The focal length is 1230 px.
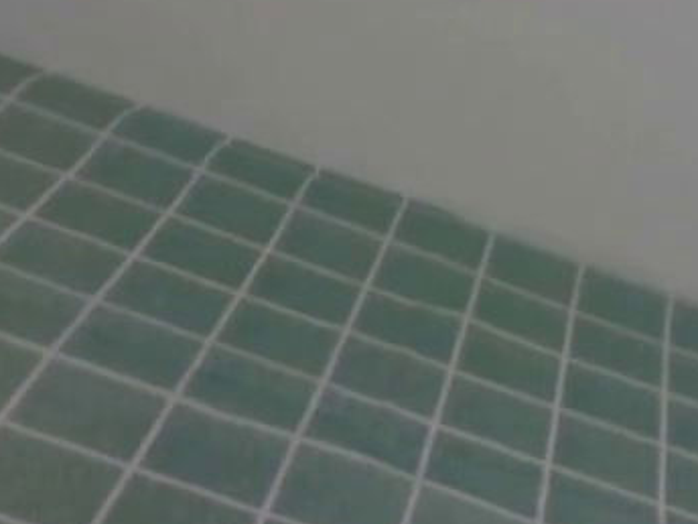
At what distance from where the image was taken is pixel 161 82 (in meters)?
0.640

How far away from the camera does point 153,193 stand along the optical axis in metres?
0.583

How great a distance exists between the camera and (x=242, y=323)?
51.9 centimetres

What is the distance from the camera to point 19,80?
63.7 centimetres

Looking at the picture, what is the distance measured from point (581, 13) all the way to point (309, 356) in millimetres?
204

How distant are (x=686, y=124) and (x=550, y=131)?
0.065m

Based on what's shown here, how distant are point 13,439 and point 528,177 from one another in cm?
29.4

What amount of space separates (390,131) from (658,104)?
13.4 cm

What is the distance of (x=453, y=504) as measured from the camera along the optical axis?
45.9 centimetres

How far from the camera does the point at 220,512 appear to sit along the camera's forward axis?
16.87 inches

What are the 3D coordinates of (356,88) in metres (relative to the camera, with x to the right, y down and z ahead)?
(0.004, -0.086, 0.615)

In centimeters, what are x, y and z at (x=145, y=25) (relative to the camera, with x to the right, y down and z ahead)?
(-10.0, -11.7, 62.5)

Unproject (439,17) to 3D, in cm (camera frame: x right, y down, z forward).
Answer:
(4.3, -11.6, 58.4)

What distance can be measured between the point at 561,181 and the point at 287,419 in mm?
215

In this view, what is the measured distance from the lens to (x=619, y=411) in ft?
1.755

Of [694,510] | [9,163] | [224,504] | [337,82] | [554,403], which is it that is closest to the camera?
[224,504]

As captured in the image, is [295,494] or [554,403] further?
[554,403]

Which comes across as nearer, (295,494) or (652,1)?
(295,494)

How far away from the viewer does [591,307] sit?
1.968ft

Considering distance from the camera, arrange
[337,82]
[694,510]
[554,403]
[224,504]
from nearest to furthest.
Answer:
[224,504], [694,510], [554,403], [337,82]

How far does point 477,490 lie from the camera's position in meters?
0.470

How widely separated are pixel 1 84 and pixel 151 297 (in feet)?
0.575

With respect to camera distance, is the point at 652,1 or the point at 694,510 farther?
the point at 652,1
